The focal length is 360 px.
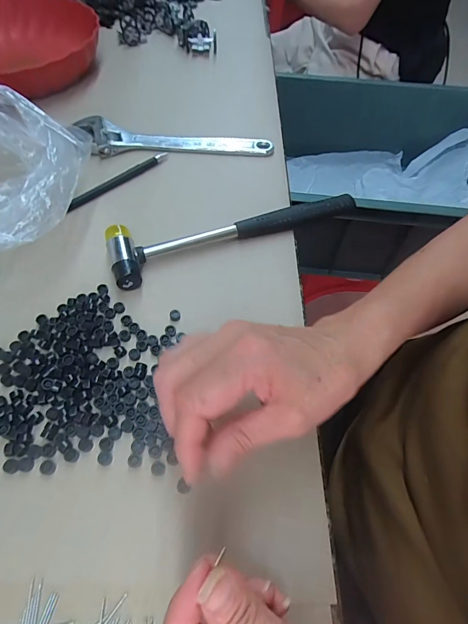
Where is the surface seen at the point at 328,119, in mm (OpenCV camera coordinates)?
(190, -385, 717)

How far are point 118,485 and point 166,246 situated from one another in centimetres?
20.1

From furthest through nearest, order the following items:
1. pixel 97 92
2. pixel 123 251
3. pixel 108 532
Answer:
pixel 97 92 → pixel 123 251 → pixel 108 532

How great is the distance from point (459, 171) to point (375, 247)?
0.30 m

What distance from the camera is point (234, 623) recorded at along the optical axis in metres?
0.15

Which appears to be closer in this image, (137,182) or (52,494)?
(52,494)

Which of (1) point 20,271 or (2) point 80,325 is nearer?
(2) point 80,325

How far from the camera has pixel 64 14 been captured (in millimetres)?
535

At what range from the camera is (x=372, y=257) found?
1.970 ft

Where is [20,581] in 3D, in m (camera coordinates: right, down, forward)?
(-0.126, 0.159, 0.211)

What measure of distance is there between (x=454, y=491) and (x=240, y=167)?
36.9 cm

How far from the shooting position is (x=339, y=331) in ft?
0.75

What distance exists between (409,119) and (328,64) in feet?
0.99

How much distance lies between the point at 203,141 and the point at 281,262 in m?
0.19

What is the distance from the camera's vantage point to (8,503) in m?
0.23

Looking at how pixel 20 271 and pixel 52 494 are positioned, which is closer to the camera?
pixel 52 494

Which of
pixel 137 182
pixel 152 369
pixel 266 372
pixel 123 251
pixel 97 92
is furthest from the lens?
pixel 97 92

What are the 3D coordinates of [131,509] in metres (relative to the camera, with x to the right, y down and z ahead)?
(-0.066, 0.127, 0.231)

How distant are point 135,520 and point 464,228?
13.88 inches

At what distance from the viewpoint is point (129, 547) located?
22.1 centimetres

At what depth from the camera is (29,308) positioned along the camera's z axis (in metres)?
0.31

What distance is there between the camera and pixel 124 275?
12.01 inches

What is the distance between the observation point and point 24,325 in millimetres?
296
